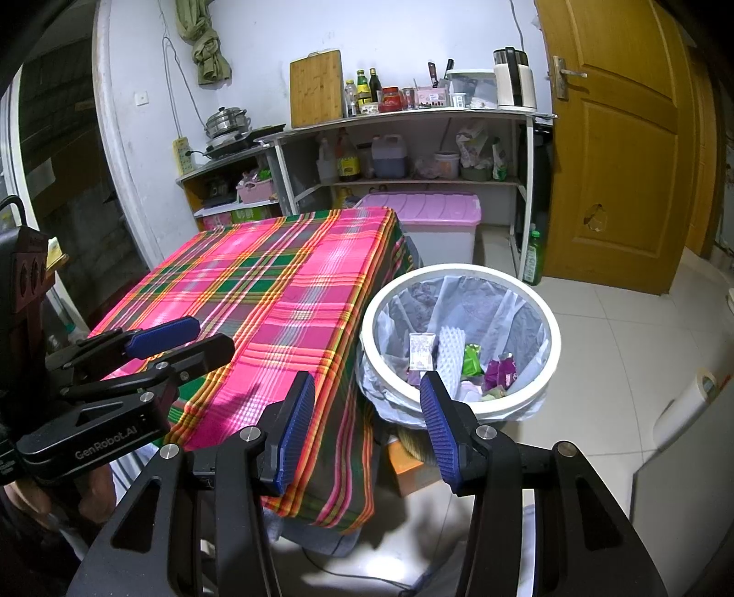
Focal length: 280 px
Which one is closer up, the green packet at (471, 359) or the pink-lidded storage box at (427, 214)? The green packet
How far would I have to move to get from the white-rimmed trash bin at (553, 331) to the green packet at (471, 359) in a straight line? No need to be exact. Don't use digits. Five inches
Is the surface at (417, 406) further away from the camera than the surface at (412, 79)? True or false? False
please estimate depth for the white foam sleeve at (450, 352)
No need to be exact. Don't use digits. Fourteen inches
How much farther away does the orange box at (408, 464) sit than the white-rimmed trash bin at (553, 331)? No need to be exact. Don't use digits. Six inches
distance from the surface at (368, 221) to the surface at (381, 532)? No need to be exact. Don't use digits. Twenty-seven inches
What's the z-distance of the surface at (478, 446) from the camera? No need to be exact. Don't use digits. Three inches
